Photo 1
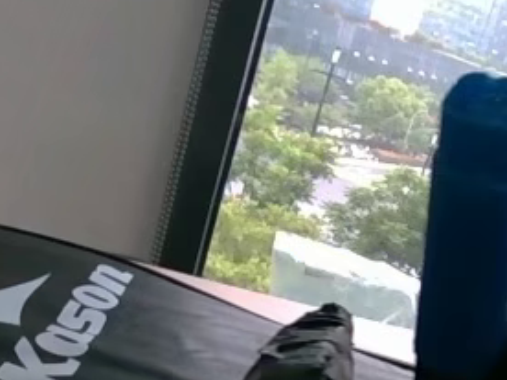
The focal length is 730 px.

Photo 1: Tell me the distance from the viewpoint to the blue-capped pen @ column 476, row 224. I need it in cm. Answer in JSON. {"value_cm": 7.6}
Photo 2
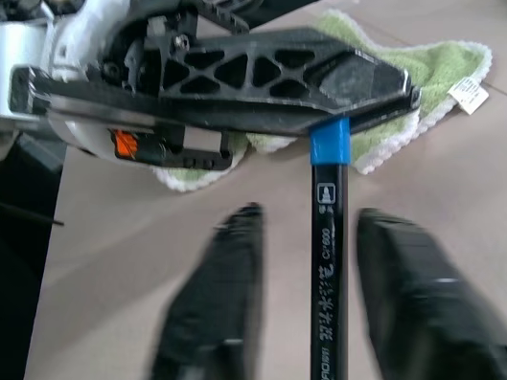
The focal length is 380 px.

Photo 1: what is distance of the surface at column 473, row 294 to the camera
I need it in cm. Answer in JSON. {"value_cm": 8.0}
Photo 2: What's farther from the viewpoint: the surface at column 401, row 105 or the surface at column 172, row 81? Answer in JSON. {"value": "surface at column 172, row 81"}
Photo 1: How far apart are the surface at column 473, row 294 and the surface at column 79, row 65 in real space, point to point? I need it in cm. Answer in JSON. {"value_cm": 63.1}
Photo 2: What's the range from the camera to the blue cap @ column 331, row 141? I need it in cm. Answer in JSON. {"value_cm": 9.7}
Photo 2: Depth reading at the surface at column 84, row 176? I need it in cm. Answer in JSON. {"value_cm": 38.8}
